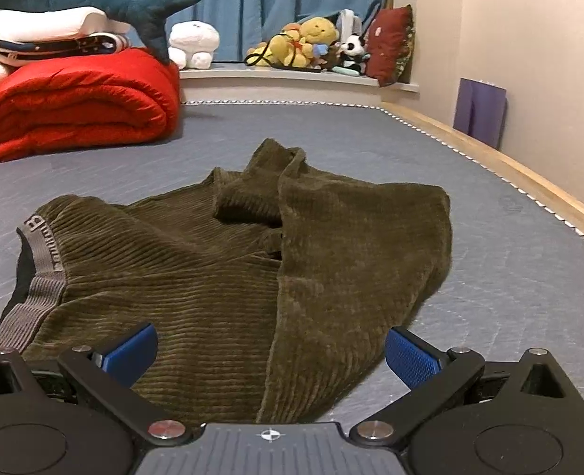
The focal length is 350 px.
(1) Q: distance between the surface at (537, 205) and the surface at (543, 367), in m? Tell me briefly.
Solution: The distance is about 0.790 m.
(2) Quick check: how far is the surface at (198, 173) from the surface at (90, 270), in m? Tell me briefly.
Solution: Straight line: 0.363 m.
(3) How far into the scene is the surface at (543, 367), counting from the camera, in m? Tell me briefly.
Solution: Maybe 0.074 m.
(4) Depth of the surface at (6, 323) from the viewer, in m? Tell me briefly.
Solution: The camera is 0.240 m from the surface at (6, 323).
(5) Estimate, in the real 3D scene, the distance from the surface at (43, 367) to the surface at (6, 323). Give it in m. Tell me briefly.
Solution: About 0.261 m, straight-line.
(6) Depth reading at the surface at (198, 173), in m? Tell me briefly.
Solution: 0.668 m, roughly.
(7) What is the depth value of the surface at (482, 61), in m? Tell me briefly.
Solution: Maybe 1.209 m.
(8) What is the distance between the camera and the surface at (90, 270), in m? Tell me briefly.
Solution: Roughly 0.345 m.
